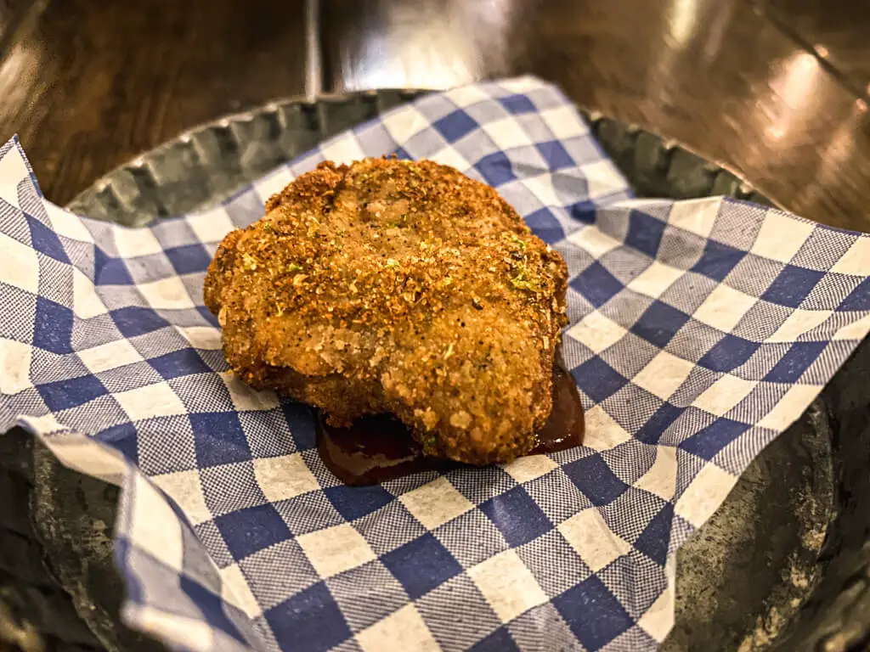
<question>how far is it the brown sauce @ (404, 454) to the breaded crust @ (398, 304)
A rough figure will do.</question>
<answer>Roughly 4 cm.</answer>
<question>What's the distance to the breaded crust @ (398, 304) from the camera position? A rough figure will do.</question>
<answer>Roughly 26 cm.</answer>
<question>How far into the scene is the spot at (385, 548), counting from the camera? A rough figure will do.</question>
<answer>Roughly 24 cm.</answer>
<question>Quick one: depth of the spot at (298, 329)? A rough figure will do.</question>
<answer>Roughly 26 cm.</answer>
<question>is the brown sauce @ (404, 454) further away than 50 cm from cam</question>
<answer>No.</answer>
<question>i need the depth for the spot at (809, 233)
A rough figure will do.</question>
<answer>Roughly 28 cm.</answer>
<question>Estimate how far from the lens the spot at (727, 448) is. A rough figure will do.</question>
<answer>Roughly 25 cm.</answer>
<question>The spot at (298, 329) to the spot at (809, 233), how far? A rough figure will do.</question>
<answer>Roughly 14 cm.</answer>
